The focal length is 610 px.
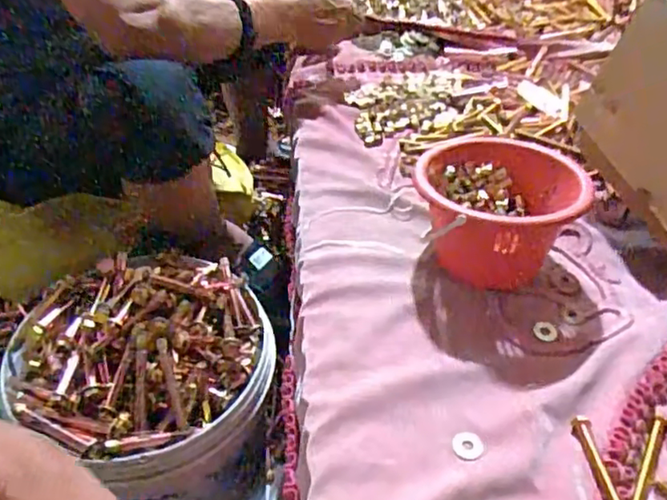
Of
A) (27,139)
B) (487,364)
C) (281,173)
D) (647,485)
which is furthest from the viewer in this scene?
(281,173)

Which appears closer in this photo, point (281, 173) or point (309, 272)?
point (309, 272)

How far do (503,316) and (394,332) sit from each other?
0.12 m

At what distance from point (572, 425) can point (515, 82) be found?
0.60 m

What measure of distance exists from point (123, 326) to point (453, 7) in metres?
0.86

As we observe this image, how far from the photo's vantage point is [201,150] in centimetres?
94.6

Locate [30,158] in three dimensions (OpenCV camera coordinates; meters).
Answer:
(-0.501, -0.152, 1.002)

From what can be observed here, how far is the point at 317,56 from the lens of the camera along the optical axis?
1.01 metres

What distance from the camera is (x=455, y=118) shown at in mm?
894

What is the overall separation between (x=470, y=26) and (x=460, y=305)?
70.3 centimetres

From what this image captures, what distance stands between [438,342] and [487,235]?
0.14 meters

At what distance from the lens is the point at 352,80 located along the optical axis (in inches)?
38.22

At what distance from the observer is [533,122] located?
85.3 centimetres

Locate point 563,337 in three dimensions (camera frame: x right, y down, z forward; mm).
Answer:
(234, 89, 615)

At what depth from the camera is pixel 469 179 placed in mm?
699

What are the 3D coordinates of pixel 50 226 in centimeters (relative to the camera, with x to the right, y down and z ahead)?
(-50.5, -4.2, 108.3)

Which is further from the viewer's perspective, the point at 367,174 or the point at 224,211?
the point at 224,211

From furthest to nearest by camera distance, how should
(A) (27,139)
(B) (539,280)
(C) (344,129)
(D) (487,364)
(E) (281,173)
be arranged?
(E) (281,173), (A) (27,139), (C) (344,129), (B) (539,280), (D) (487,364)

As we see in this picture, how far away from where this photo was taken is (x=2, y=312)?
3.236 ft

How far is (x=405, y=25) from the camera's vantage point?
109.7 cm

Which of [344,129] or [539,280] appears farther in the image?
[344,129]

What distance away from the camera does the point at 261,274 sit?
1053mm

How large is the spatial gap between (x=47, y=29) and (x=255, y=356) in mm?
511
